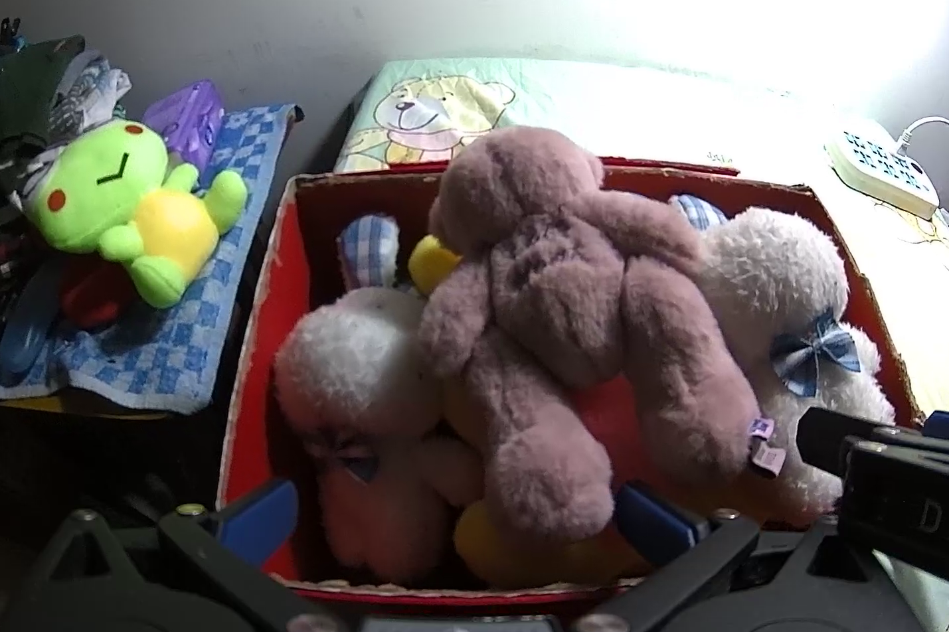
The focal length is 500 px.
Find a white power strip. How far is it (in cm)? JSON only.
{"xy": [864, 164], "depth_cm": 38.1}
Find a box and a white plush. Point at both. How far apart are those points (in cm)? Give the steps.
Box: at (299, 279), depth: about 22.8 cm
White plush: at (351, 372), depth: about 16.9 cm
Offset across the image: about 5.9 cm
Depth offset = 22.8 - 16.9 = 5.9 cm
Total distance = sqrt(offset across the image^2 + depth offset^2) = sqrt(5.9^2 + 5.9^2) = 8.3 cm
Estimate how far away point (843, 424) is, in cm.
10.6
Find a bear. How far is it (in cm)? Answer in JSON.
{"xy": [429, 117], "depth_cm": 45.1}
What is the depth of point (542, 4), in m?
0.461
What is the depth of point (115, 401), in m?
0.309
